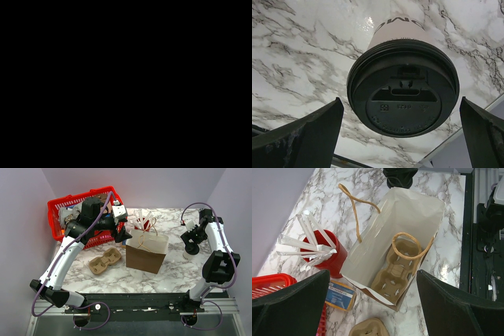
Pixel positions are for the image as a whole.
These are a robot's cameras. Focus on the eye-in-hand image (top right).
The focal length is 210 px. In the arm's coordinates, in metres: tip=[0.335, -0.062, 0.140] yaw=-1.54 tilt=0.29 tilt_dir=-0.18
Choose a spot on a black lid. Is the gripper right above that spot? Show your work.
Black lid: pixel (403, 87)
Spot straight below the gripper: (400, 96)
Offset right in the picture: about 0.002 m
Offset up in the picture: about 0.009 m
Picture right, in the arm's axes = (cos(yaw), sin(yaw)) = (cos(-1.54), sin(-1.54)) = (0.031, -1.000)
Picture up, in the arm's axes = (-sin(yaw), cos(yaw)) = (1.000, 0.031)
Move = offset right * picture right + offset up * picture up = 0.002 * (0.031, -1.000) + 0.009 * (1.000, 0.031) = (0.009, -0.002) m
New position = tip + move = (0.335, -0.062) + (0.009, -0.002) = (0.344, -0.064) m
Length of the move = sqrt(0.009^2 + (-0.002)^2) = 0.009 m
Lined up (within 0.02 m)? 0.009 < 0.02, so yes
